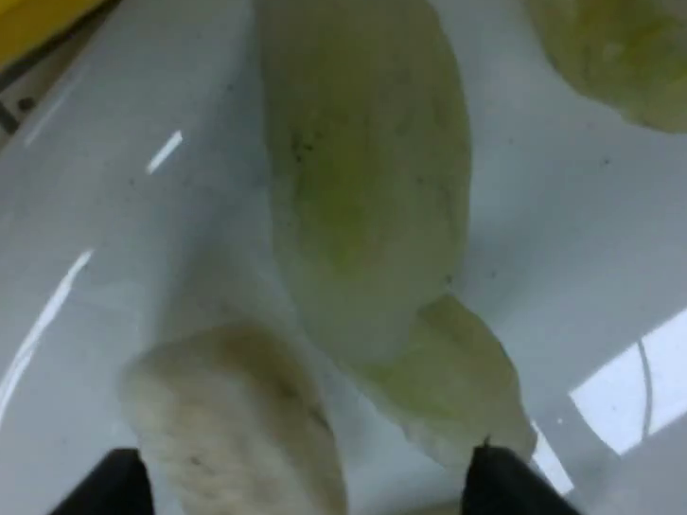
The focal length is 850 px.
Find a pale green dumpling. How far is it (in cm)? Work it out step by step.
Pixel: (369, 148)
Opposite edges: (271, 158), (470, 143)
Size in the image = sqrt((470 - 271)^2 + (158 - 143)^2) = 200 px
True size: about 3.0 cm
Distance = focal length * true size / size in the image = 850 * 3.0 / 200 = 12.8 cm
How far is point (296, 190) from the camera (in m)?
0.13
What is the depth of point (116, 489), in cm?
10.0
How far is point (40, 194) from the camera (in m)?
0.13
